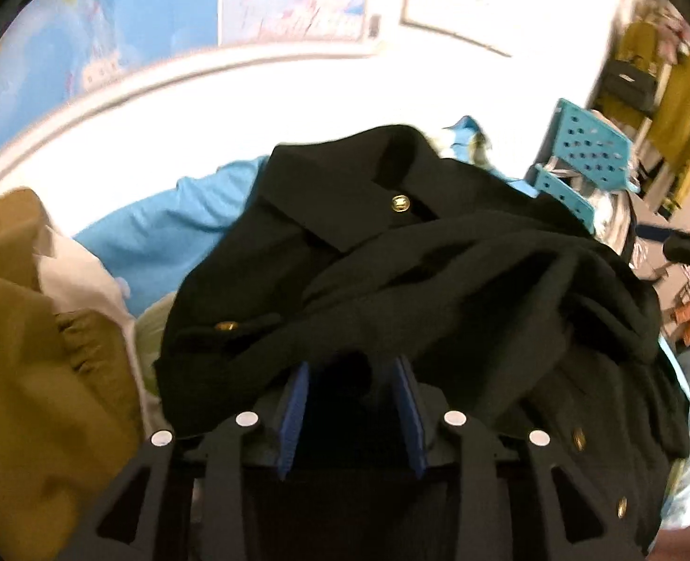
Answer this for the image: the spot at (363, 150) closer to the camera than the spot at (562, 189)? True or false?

true

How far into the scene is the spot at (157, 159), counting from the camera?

192 millimetres

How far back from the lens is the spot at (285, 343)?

126 millimetres

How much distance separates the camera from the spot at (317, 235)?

203 millimetres

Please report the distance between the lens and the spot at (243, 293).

178 millimetres

